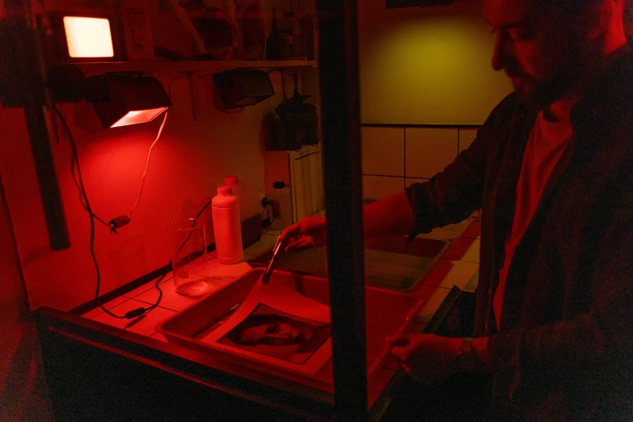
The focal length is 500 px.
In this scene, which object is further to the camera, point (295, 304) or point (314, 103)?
point (314, 103)

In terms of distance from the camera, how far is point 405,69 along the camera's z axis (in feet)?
6.55

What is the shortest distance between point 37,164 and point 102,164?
20 centimetres

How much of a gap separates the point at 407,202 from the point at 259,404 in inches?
25.0

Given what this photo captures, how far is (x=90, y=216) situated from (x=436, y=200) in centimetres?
86

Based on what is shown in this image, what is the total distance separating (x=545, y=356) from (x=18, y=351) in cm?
111

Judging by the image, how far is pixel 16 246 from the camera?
3.73 ft

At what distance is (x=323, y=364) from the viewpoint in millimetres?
999

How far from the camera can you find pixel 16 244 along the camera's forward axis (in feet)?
3.72

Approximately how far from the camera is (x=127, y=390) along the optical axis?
3.33ft

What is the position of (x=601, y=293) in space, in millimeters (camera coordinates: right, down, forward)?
(428, 125, 759)

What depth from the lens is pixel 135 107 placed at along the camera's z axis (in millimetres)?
1184

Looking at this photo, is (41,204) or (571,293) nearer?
(571,293)

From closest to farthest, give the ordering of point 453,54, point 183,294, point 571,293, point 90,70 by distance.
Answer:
point 571,293, point 90,70, point 183,294, point 453,54

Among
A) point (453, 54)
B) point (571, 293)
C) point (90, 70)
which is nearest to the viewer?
point (571, 293)

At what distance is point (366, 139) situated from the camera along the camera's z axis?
7.01 feet

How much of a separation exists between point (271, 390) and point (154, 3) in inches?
42.8

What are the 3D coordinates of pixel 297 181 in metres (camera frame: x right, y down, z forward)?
(-0.08, -0.12, 1.97)

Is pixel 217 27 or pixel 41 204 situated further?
pixel 217 27

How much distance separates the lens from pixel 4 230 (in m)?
1.12

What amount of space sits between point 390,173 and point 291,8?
0.76 metres

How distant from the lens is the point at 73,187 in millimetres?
1229

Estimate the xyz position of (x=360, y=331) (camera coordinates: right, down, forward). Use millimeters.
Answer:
(55, 149, 622)
